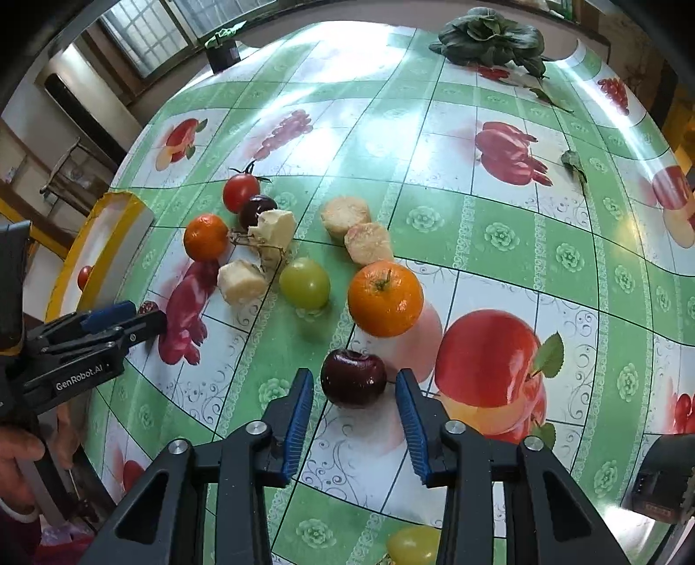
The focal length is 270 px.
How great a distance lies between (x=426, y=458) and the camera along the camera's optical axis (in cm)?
6.7

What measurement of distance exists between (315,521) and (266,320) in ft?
0.40

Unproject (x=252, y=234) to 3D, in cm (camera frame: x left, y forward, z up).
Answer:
(5.8, 14.8, 4.4)

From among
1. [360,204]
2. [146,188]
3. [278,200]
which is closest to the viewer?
[360,204]

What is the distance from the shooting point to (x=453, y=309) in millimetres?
134

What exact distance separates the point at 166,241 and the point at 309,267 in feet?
0.62

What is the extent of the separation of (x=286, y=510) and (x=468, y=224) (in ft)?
0.66

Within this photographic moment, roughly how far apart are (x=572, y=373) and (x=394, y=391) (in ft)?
0.33

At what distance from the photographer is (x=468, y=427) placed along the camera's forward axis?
7.3 centimetres

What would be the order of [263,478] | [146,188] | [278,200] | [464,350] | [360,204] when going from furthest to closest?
1. [146,188]
2. [278,200]
3. [360,204]
4. [464,350]
5. [263,478]

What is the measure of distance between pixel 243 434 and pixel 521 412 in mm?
125

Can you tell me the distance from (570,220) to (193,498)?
0.792 feet

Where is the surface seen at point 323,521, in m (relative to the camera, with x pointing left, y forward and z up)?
(0.014, 0.110, -0.114)

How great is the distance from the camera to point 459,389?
120 millimetres

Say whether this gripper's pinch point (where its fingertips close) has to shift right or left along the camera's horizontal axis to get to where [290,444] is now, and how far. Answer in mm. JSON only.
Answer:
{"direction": "left", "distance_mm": 19}

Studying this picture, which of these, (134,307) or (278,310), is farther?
(134,307)

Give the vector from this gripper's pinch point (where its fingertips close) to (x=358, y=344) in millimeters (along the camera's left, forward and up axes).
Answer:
(-3, 11, 17)

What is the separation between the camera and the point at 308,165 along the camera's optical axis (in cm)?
19.8

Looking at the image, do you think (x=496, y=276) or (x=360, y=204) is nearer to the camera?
(x=496, y=276)

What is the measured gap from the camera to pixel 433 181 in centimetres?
16.5

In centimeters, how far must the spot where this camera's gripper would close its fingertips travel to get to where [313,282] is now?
5.4

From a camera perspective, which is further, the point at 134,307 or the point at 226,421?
the point at 134,307

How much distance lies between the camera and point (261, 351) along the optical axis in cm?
15.1

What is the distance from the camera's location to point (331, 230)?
0.504 ft

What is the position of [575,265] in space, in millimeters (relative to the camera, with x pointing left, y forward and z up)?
(-141, 122, 27)

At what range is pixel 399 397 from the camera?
0.11 meters

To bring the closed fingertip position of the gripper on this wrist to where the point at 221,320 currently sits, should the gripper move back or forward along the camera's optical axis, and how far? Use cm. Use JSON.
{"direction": "forward", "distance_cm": 3.7}
